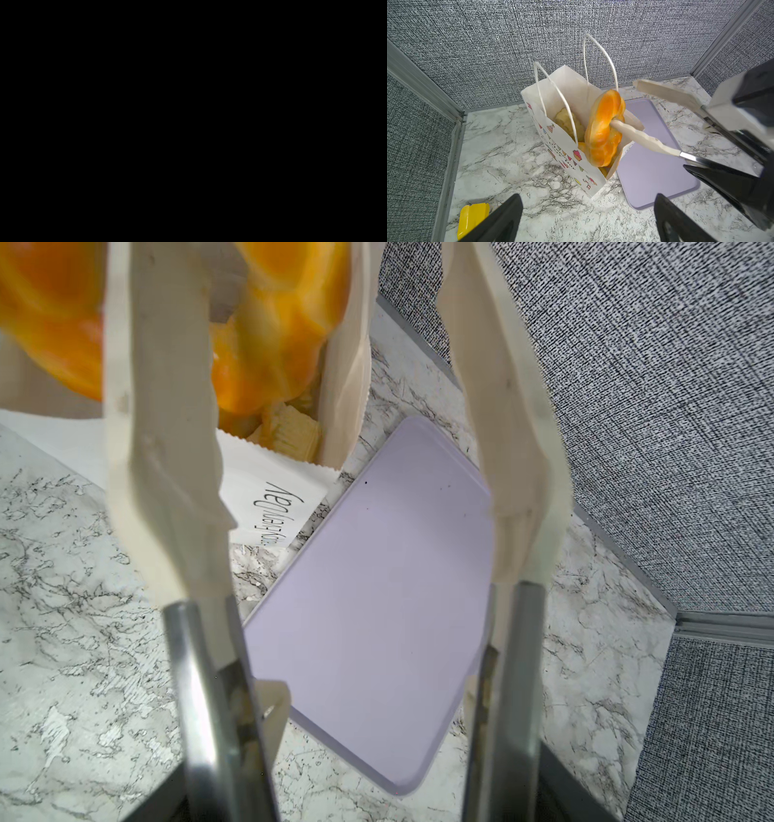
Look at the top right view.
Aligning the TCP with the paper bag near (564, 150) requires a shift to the left.
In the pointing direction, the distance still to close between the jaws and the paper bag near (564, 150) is 6 inches.
